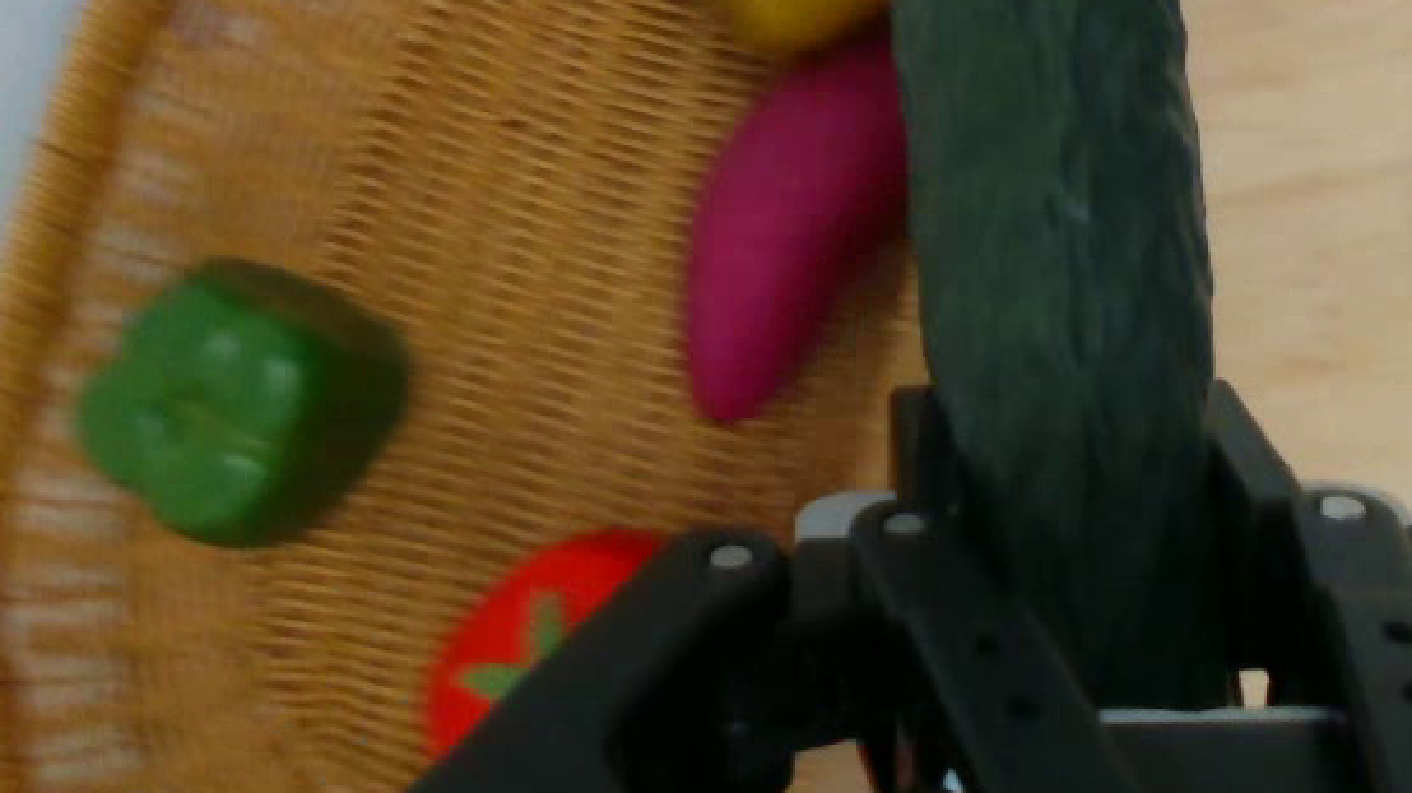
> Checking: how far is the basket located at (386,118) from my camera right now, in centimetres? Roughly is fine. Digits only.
47
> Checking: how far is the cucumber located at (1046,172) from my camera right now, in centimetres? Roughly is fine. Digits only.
16
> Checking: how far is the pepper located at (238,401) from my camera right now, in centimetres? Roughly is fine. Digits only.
38
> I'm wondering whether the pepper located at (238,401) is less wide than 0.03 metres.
no
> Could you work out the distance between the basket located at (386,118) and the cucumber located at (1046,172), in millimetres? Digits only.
349
